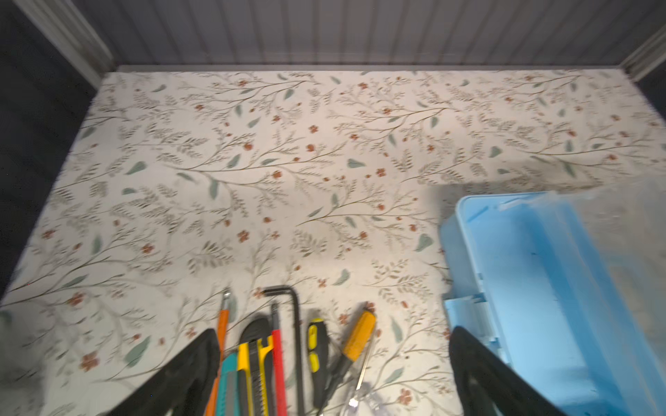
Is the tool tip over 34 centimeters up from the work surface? no
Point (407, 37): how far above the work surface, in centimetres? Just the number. 3.4
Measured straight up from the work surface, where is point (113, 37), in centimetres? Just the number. 2.9
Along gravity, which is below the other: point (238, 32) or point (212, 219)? point (212, 219)
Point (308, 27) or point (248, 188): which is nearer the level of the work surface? point (248, 188)
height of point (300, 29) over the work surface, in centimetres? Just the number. 4.6
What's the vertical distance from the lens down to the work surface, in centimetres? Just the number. 32.6
